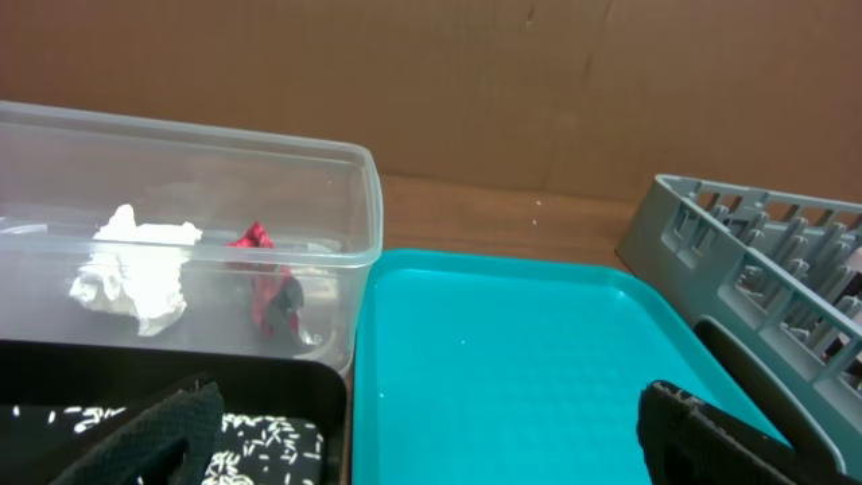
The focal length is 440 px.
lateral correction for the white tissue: left
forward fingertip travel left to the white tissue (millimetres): 132
